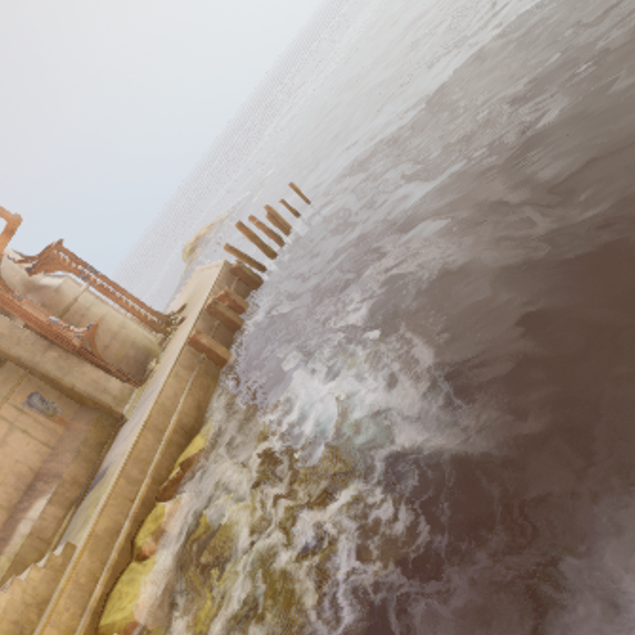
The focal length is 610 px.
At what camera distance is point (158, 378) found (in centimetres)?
1801

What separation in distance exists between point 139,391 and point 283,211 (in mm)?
17233

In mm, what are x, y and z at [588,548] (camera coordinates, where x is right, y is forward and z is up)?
(2690, 6282, -2283)

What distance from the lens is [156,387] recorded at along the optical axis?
1730 centimetres

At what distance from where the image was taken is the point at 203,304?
19802mm

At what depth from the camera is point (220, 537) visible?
1191 cm

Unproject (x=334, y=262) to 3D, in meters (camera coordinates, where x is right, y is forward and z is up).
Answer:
(0.52, 19.60, 1.83)

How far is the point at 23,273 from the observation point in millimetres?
19481

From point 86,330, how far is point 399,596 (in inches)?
532

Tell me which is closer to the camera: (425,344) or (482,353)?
(482,353)

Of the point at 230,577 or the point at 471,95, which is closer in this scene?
the point at 230,577

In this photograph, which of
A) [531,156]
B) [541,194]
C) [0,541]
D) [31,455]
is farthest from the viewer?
[31,455]

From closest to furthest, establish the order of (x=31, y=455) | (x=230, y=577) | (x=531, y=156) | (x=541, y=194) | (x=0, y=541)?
(x=230, y=577)
(x=541, y=194)
(x=531, y=156)
(x=0, y=541)
(x=31, y=455)

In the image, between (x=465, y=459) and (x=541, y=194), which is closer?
(x=465, y=459)

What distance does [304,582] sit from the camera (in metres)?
9.01

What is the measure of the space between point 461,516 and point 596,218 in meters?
5.07

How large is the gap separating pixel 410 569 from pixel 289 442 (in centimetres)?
558

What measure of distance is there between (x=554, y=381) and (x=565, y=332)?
0.91m

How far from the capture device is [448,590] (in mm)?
7257

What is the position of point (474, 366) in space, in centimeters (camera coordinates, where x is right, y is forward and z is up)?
(239, 941, -73)

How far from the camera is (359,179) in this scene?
2385 centimetres

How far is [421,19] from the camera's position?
3571 centimetres

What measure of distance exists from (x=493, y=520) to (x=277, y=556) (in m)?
4.13
